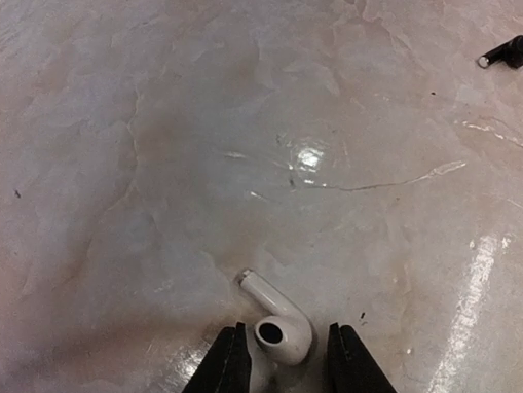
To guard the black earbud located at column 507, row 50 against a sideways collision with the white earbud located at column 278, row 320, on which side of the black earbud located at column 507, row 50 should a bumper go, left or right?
left
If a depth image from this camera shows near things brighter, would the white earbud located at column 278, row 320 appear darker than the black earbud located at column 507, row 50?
no
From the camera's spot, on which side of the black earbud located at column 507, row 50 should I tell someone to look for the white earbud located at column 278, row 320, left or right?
left
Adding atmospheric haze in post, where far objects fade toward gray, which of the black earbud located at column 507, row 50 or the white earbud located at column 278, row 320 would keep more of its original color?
the white earbud
